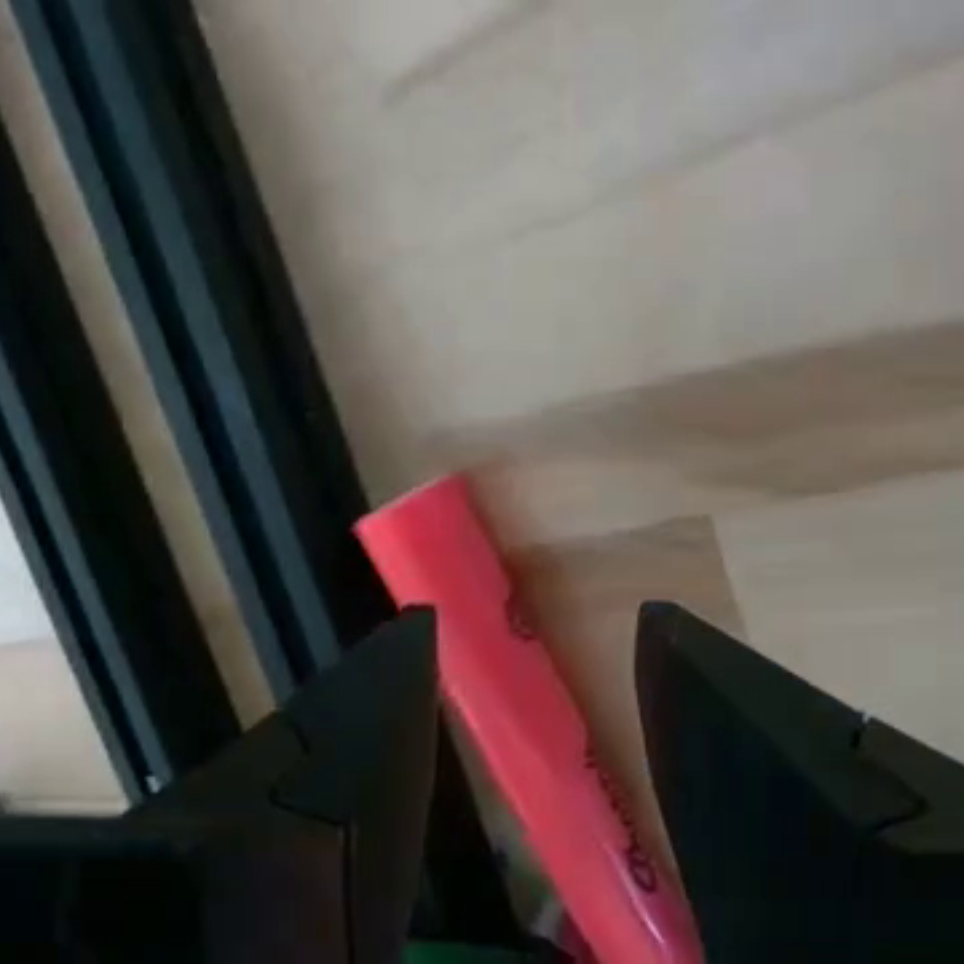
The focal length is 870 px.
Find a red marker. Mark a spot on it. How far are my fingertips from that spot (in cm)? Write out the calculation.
Where the fingertips would meet: at (511, 642), depth: about 11.0 cm
Red marker: at (502, 702), depth: about 14.1 cm
Forward = object depth - fingertip depth = 14.1 - 11.0 = 3.1 cm
Right of the fingertips: about 0.1 cm
Down from the fingertips: about 1.5 cm
Distance = sqrt(forward^2 + right^2 + down^2) = sqrt(3.1^2 + 0.1^2 + 1.5^2) = 3.4 cm
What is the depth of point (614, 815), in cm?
14.3
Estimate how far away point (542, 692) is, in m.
0.143
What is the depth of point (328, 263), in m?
0.145
